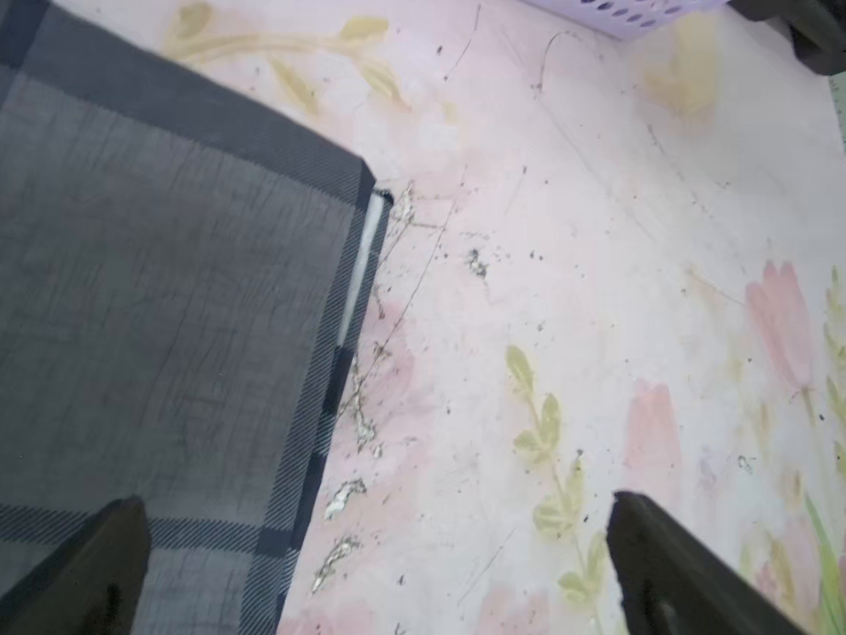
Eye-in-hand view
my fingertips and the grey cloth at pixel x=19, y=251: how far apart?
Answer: I'd put it at 116 millimeters.
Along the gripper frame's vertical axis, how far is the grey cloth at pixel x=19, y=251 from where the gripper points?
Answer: Move the gripper 27 millimeters up.
